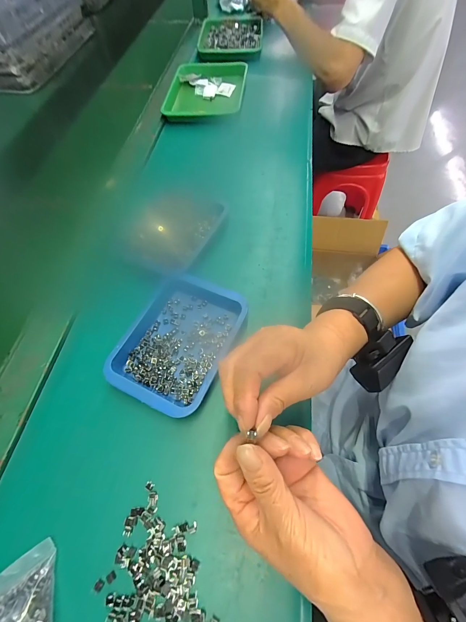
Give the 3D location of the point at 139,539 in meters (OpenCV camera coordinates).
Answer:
(-0.082, 0.201, 0.243)

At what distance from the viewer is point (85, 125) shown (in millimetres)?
705

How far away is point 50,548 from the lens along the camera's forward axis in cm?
24.2

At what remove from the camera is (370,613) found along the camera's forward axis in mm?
165

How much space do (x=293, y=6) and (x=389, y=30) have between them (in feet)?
0.768

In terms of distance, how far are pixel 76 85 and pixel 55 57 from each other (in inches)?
5.53

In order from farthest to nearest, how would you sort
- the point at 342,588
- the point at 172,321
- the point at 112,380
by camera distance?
the point at 172,321, the point at 112,380, the point at 342,588

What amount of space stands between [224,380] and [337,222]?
992 mm

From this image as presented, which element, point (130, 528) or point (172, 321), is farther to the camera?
point (172, 321)

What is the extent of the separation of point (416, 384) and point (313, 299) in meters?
0.997

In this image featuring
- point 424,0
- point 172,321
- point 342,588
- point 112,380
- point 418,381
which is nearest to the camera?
point 342,588

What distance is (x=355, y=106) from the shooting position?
86.4cm

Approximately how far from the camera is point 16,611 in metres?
0.214

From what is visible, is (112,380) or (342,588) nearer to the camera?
(342,588)

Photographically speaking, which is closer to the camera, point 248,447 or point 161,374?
point 248,447

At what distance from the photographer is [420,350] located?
25.2 centimetres

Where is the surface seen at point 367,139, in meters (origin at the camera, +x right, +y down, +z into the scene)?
(0.427, -0.542, 0.874)

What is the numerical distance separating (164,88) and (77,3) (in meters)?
0.454

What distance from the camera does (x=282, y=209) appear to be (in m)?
0.444

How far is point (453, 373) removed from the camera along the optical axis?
8.26 inches

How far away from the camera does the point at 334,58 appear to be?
61.7cm

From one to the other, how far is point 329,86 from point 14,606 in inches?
38.47

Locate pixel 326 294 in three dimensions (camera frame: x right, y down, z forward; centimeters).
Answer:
(40.1, -7.2, 117.9)
